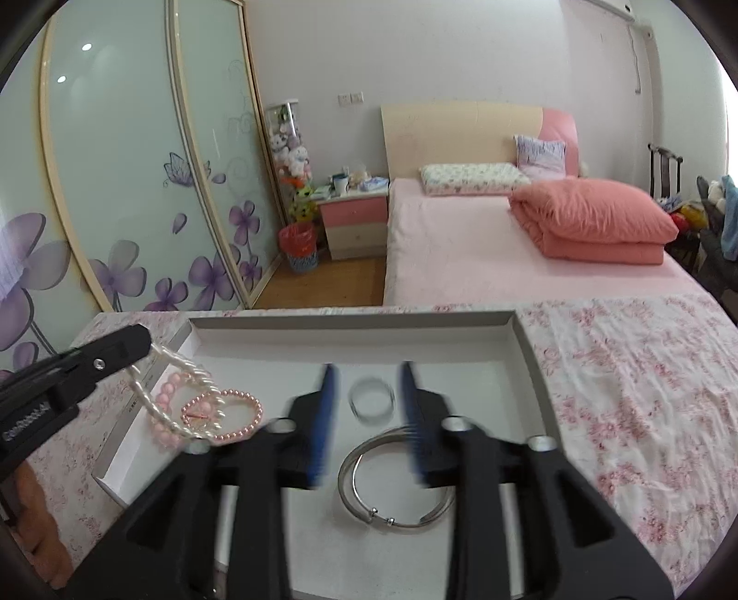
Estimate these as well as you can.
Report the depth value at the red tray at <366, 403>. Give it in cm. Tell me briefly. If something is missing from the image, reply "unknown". unknown
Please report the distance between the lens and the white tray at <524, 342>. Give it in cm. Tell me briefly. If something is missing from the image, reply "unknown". About 19.4 cm from the camera.
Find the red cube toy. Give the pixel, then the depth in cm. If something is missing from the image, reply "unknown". unknown
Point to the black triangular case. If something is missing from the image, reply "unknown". unknown
